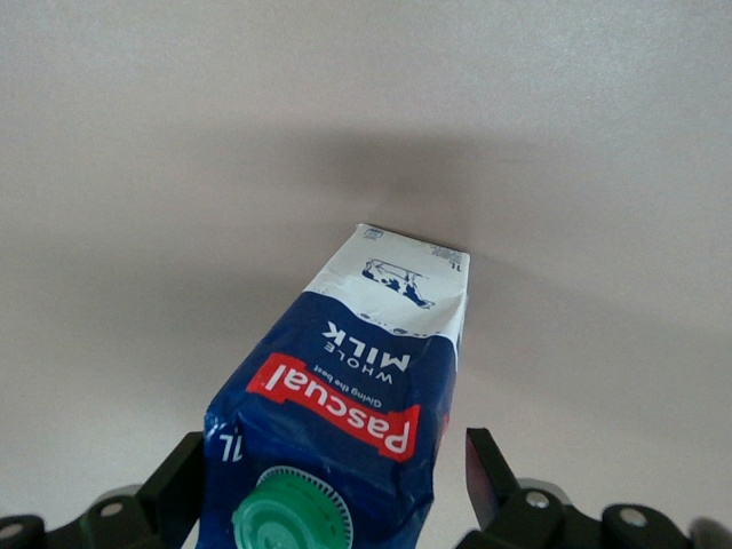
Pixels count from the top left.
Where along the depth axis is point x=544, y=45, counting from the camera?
23.0 centimeters.
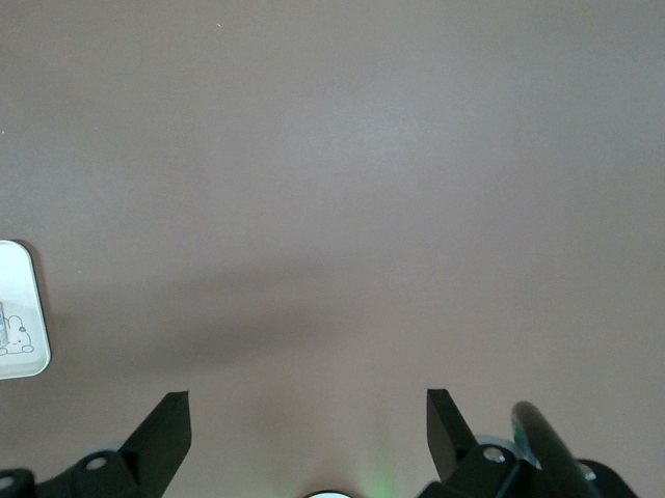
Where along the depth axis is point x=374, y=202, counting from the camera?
62.6 centimeters.
